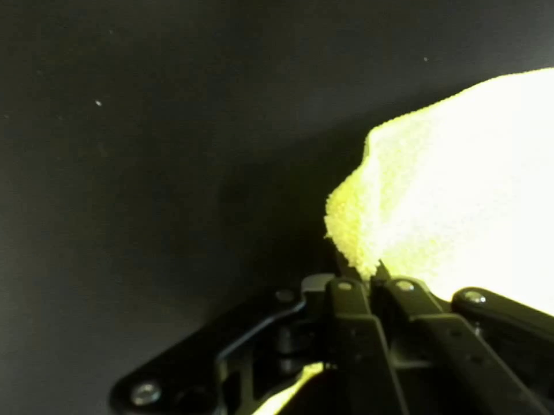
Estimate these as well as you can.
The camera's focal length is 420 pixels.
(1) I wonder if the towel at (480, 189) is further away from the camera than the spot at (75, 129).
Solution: yes
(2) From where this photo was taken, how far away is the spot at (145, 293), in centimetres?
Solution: 17.4 centimeters
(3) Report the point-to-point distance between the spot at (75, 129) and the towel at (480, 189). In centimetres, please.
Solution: 17.1 centimeters
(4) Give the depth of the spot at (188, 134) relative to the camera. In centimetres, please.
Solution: 17.3 centimeters
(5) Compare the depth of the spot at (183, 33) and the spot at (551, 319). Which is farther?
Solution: the spot at (183, 33)
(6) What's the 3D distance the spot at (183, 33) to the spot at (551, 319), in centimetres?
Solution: 15.7 centimeters
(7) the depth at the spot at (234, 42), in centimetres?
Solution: 17.4 centimeters
